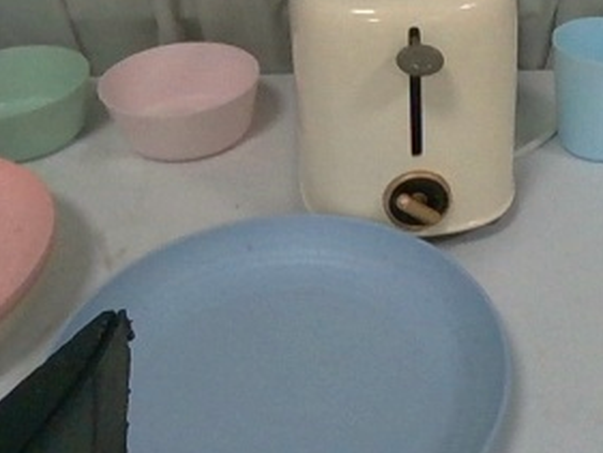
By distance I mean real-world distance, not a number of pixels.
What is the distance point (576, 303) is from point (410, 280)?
94mm

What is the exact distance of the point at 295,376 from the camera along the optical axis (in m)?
0.443

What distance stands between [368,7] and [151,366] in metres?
0.217

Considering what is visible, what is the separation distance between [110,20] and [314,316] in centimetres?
34.5

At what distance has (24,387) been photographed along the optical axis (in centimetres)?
9.0

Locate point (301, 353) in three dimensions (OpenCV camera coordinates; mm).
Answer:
(1, 65, 456)

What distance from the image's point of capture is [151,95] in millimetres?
670

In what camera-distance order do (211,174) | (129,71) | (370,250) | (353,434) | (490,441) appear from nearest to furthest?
1. (490,441)
2. (353,434)
3. (370,250)
4. (211,174)
5. (129,71)

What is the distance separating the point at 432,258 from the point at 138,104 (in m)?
0.295

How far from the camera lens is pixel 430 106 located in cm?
46.0

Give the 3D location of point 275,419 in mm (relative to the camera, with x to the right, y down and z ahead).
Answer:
(-11, 91, 423)

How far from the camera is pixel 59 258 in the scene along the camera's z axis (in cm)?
54.5

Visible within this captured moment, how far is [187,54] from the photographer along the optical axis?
2.205 ft

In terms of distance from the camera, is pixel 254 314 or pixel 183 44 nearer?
pixel 254 314

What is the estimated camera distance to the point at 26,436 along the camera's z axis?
0.082m

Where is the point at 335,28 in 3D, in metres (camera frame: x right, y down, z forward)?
(0.018, -0.105, 0.447)

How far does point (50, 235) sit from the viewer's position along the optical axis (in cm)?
50.0

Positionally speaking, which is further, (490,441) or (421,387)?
(421,387)

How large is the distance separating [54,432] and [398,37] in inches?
15.06

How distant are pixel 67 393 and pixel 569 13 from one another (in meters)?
0.628

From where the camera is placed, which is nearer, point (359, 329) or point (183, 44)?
point (359, 329)

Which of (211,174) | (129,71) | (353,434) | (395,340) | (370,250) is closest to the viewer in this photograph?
(353,434)

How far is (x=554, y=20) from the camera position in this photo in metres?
0.655
